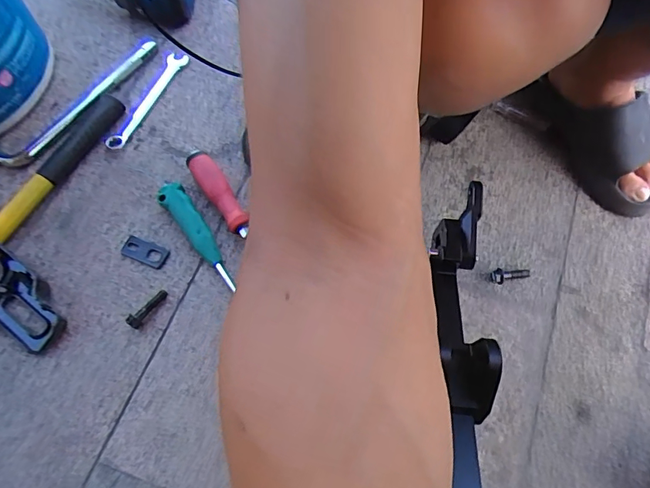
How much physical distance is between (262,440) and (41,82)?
0.621m

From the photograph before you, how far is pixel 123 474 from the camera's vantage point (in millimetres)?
458

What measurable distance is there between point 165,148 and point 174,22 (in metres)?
0.187

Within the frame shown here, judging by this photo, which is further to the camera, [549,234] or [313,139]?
[549,234]

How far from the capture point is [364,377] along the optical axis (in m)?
0.171

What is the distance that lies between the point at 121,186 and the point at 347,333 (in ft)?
1.586

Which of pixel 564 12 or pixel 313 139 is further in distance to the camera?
pixel 564 12

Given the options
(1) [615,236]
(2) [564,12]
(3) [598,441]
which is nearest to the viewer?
(2) [564,12]

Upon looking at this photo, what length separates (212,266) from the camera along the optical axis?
539 mm

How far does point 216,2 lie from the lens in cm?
67.8

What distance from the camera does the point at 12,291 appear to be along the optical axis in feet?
1.715

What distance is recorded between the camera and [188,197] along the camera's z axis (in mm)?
542

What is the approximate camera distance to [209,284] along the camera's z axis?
1.739 ft

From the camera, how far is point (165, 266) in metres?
0.539

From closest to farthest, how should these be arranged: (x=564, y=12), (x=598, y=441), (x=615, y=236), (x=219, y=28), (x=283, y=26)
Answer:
(x=283, y=26) → (x=564, y=12) → (x=598, y=441) → (x=615, y=236) → (x=219, y=28)

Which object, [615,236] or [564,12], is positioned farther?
[615,236]

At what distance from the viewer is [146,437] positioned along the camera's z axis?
46.7cm

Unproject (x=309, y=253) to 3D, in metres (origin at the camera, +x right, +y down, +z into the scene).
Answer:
(-0.006, 0.004, 0.176)

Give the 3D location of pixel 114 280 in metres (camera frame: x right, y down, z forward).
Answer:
(-0.236, 0.041, 0.536)

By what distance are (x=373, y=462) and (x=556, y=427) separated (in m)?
0.394

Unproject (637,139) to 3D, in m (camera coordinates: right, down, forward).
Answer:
(0.382, -0.127, 0.528)

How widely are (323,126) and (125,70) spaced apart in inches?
22.85

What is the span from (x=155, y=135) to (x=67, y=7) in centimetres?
22.2
